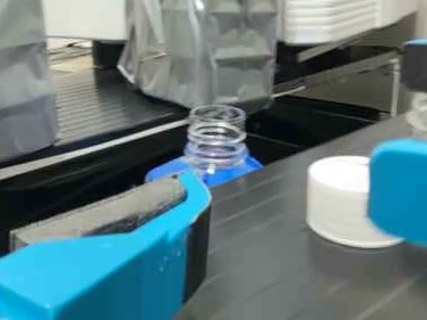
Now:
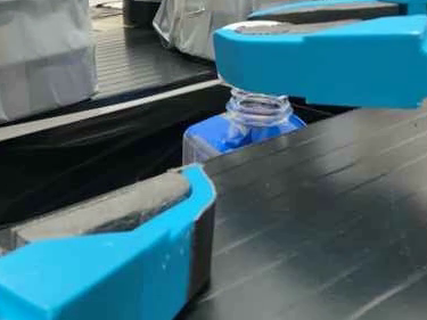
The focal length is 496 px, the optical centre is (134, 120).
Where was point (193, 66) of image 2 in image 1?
[157, 108]
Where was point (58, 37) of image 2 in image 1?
[18, 87]
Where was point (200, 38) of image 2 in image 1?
[162, 81]
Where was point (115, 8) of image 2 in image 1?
[85, 48]
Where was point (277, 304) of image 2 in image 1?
out of view
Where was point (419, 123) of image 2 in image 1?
hidden
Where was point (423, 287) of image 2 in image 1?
out of view
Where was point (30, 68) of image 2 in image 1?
out of view
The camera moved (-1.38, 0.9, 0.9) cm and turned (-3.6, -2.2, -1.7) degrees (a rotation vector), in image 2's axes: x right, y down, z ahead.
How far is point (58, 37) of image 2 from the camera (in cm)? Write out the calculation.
In image 1: (18, 87)
Lens distortion: small
With the camera's turn undone = (18, 87) rotated by (3.6, 2.2, 1.7) degrees = (39, 53)
Parallax in x = 39 − 58 = -19 px
Pixels from centre = 39 − 134 = -95 px
Depth = (focal length × move right − pixels from centre × move ahead) / parallax = (496 × (-1.38) − (-95) × 0.9) / (-19) = (-684.48 − (-85.5)) / (-19) = -598.98 / (-19) = 31.5 cm
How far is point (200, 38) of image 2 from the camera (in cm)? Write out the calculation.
In image 1: (162, 81)
Lens distortion: small
With the camera's turn undone = (162, 81) rotated by (3.6, 2.2, 1.7) degrees = (183, 50)
Parallax in x = 183 − 200 = -17 px
Pixels from centre = 183 − 134 = 49 px
Depth = (focal length × move right − pixels from centre × move ahead) / parallax = (496 × (-1.38) − 49 × 0.9) / (-17) = (-684.48 − 44.1) / (-17) = -728.58 / (-17) = 42.9 cm
